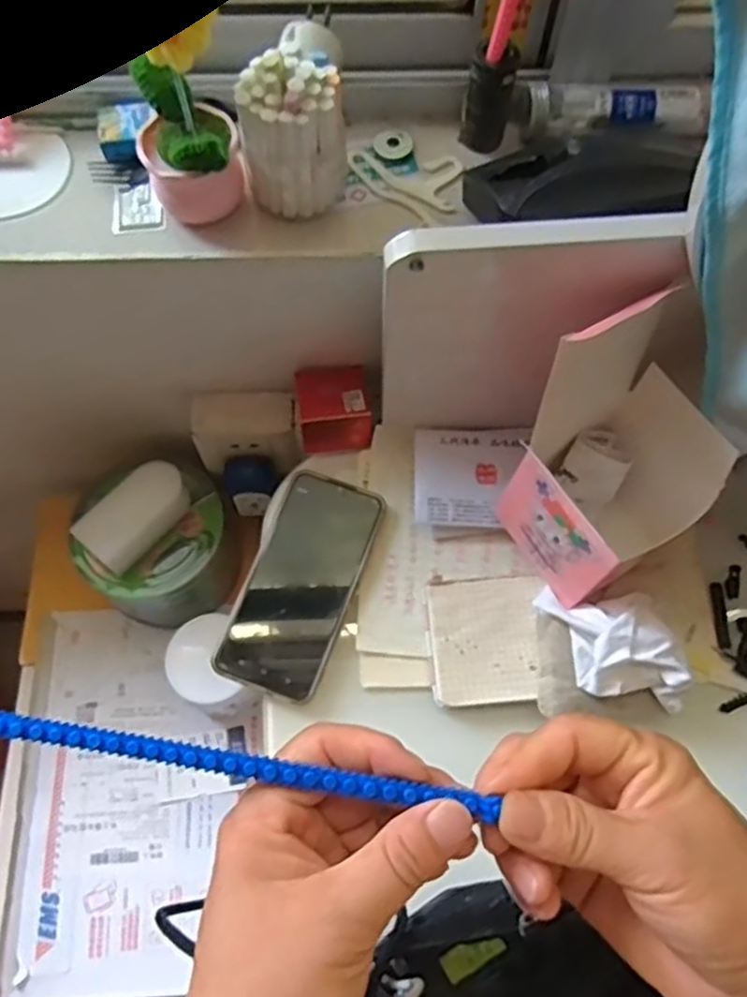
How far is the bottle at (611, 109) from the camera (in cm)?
46.5
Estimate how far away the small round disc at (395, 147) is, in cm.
47.2
